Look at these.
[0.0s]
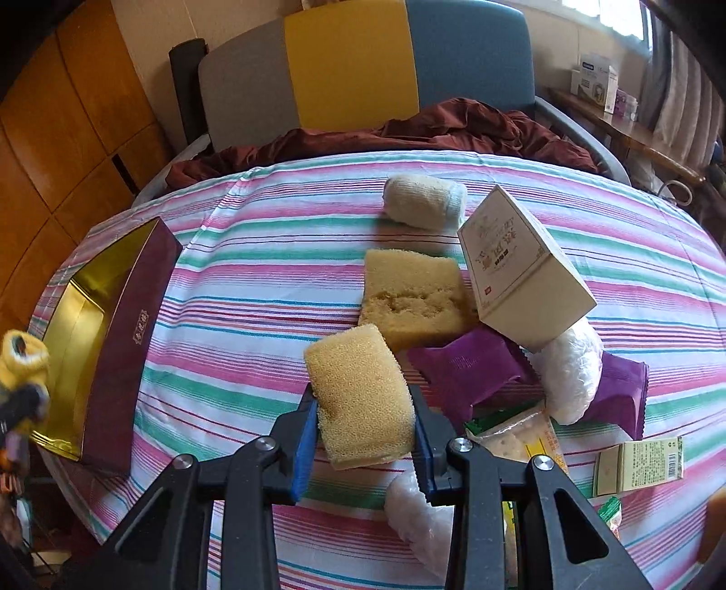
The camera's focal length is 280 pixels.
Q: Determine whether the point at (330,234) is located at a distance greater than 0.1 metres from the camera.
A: yes
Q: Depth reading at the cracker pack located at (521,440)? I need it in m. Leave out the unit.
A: 0.117
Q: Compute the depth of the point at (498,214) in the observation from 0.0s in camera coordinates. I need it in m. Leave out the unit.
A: 0.150
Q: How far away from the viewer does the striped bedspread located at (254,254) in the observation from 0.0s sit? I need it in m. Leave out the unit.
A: 0.251
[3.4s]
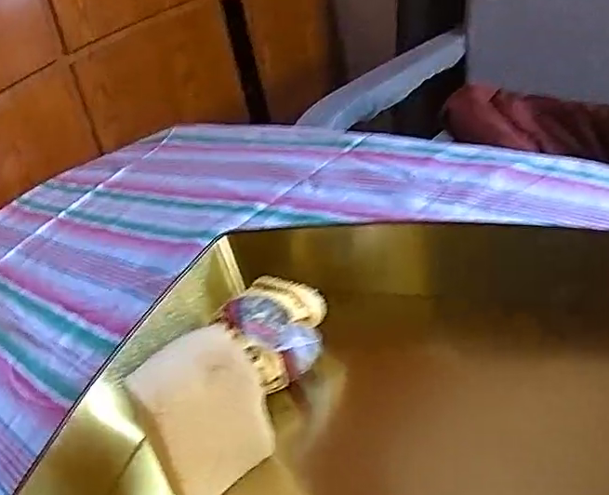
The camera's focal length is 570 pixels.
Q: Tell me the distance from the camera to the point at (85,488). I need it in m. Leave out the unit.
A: 0.257
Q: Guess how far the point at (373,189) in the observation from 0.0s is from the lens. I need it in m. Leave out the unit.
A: 0.285
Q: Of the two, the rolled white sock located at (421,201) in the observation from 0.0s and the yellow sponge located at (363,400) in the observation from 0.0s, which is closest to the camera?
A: yellow sponge
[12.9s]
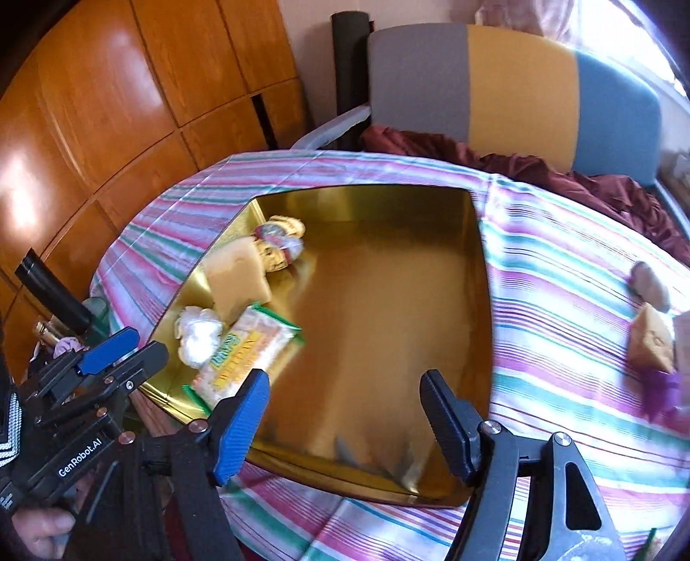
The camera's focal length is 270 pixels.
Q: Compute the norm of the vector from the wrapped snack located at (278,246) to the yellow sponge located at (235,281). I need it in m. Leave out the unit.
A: 0.063
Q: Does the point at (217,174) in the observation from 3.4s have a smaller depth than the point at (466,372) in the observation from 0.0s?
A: no
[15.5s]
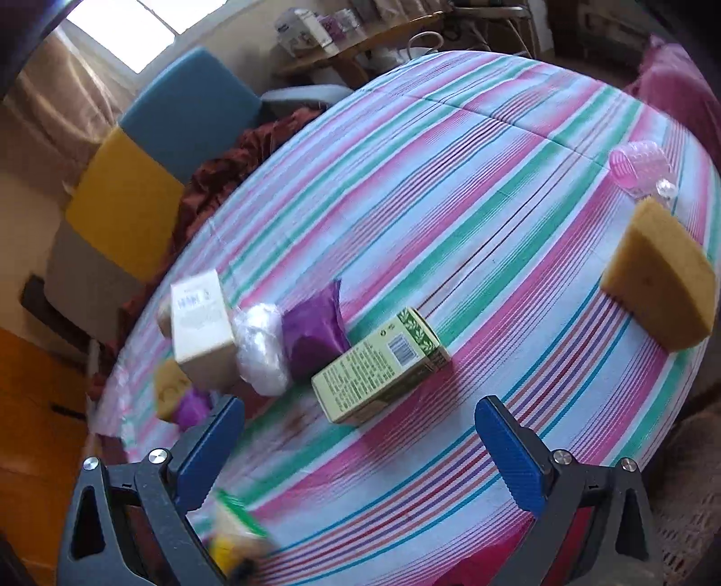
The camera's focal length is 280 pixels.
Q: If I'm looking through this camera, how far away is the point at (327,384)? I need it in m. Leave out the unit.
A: 0.152
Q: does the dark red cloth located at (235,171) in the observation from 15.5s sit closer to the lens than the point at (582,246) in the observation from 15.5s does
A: no
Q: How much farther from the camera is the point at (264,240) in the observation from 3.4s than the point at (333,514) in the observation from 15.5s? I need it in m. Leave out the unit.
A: 0.222
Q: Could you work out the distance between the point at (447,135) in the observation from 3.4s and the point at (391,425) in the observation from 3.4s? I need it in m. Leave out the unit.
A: 0.400
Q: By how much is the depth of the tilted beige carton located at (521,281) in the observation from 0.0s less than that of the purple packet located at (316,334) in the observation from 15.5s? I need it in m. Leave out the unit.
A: 0.058
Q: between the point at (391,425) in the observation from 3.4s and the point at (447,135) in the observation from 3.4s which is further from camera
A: point at (447,135) in the observation from 3.4s
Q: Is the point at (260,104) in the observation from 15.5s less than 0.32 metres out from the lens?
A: no
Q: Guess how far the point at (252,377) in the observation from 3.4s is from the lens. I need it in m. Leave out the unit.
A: 0.250
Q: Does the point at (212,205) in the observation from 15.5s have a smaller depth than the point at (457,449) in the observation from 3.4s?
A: no
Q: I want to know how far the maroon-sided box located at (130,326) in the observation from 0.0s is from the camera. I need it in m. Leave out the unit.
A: 0.187
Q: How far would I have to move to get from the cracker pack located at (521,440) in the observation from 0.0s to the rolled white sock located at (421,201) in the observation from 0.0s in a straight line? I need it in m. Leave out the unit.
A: 0.188
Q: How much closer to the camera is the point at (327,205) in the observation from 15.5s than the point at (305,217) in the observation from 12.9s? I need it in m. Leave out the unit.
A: 0.070
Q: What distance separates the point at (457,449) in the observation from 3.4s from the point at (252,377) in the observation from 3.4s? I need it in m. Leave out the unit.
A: 0.099
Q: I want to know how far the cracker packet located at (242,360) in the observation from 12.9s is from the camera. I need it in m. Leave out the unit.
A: 0.193
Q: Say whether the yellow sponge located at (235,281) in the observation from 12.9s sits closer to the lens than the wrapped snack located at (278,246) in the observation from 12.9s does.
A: yes
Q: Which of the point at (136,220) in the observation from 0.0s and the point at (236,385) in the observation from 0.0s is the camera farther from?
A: point at (136,220) in the observation from 0.0s
